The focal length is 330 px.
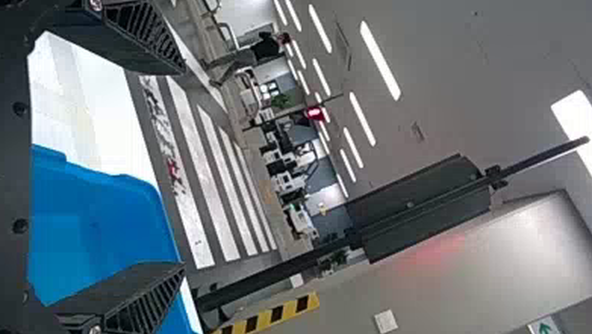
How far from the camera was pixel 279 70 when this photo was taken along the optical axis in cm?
833.0

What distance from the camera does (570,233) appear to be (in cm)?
216.0

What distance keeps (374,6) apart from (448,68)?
1684 mm

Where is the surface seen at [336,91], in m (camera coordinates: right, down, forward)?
(0.952, -1.753, 7.590)

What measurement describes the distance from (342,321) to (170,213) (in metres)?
1.457

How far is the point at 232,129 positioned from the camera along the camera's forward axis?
680.4 centimetres

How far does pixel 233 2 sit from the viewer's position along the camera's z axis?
25.926ft

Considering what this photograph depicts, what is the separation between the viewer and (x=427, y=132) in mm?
4173

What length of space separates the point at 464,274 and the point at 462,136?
170.1 cm

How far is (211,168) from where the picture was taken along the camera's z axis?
4.059 meters

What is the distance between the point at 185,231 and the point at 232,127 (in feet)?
14.728

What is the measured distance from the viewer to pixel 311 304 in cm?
226.5

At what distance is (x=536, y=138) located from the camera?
238.3cm

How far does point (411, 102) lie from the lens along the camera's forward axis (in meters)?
4.311

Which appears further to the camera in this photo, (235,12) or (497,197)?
(235,12)

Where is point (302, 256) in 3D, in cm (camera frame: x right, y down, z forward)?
(3.1, 44.0, 161.9)

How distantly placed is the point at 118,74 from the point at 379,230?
130.7cm

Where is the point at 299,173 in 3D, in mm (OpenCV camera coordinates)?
(88, 164, 8792)

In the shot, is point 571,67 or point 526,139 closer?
point 571,67

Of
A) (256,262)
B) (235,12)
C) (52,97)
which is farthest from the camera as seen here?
(235,12)

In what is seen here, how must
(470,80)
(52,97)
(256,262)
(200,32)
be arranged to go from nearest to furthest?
(52,97) → (470,80) → (256,262) → (200,32)

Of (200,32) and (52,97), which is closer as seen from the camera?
(52,97)

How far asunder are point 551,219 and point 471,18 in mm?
1666
